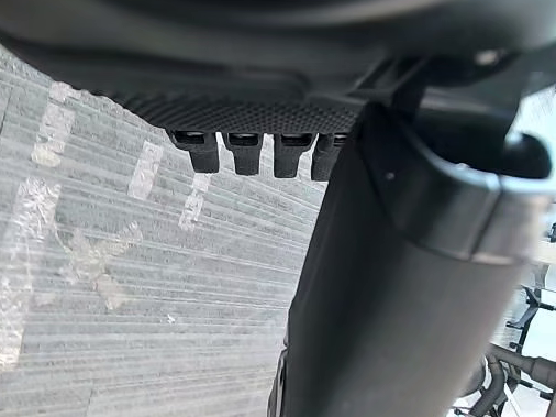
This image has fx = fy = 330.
How much distance lies between the spot at (291, 315) and the spot at (91, 209), point to point? Give it in inches. Digits only. 24.7
For this image, determine the depth of the spot at (502, 29). Give it in inches. Digits only. 1.6
Note to self: check how much farther the spot at (79, 304) is from the camera than the spot at (433, 99). Give it in inches. Digits only. 21.7
So how far away from us is the spot at (291, 315) in this picture? Give it in inches. Digits only. 2.5
